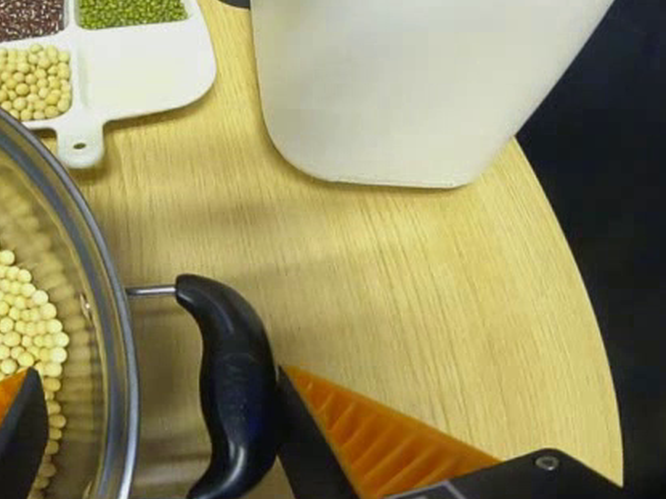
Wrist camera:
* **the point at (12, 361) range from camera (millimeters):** 155
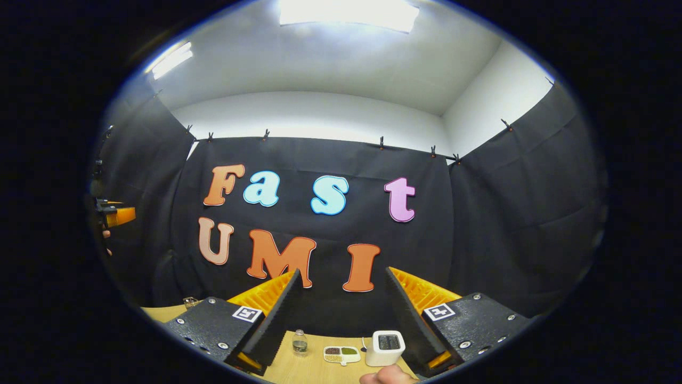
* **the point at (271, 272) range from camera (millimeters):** 549
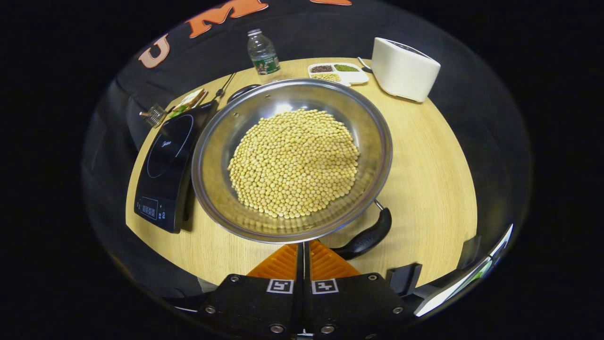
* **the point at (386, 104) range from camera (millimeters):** 251
